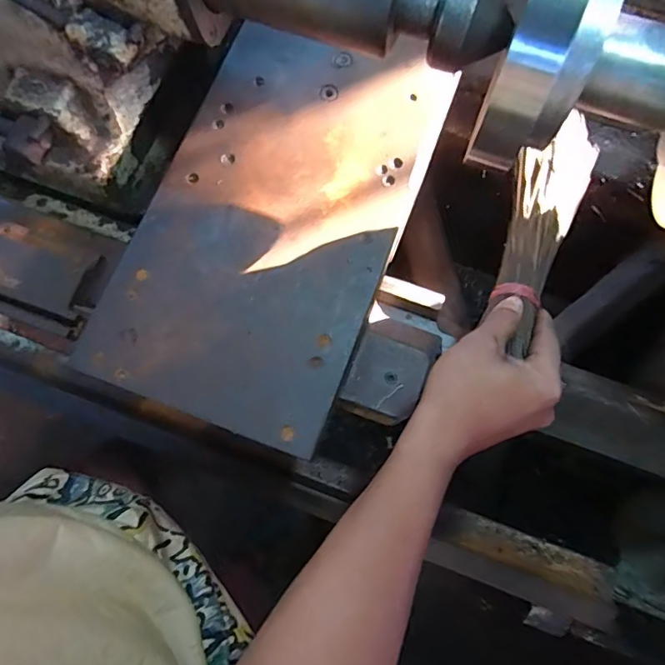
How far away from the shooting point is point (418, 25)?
333 mm

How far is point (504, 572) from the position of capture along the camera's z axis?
23.06 inches

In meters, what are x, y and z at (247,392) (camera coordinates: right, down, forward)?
(-0.069, 0.049, 0.411)

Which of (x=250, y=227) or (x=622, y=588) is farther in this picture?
(x=622, y=588)

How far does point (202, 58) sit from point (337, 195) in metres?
0.217

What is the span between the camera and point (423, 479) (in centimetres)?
33.5

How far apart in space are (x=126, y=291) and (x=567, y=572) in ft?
1.859

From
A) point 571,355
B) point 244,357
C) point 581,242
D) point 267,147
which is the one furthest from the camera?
point 581,242

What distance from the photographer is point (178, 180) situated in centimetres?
45.6

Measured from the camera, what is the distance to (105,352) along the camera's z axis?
0.418m

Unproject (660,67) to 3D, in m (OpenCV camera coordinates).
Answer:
(0.197, -0.160, 0.302)

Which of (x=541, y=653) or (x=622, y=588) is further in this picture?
(x=541, y=653)

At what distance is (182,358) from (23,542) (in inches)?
6.54

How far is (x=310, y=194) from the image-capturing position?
1.480ft

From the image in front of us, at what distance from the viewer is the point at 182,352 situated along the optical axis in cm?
41.1

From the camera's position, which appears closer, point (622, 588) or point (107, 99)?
point (107, 99)

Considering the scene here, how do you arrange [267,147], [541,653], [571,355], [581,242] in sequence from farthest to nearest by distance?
[541,653] → [581,242] → [571,355] → [267,147]

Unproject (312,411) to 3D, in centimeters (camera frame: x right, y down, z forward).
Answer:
(-1.6, 6.4, 40.8)

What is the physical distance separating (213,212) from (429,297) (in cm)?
23.6

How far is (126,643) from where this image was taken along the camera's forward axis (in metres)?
0.320

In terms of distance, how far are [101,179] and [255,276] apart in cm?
18.8

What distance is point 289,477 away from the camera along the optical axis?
583 millimetres

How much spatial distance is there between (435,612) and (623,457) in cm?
84.7
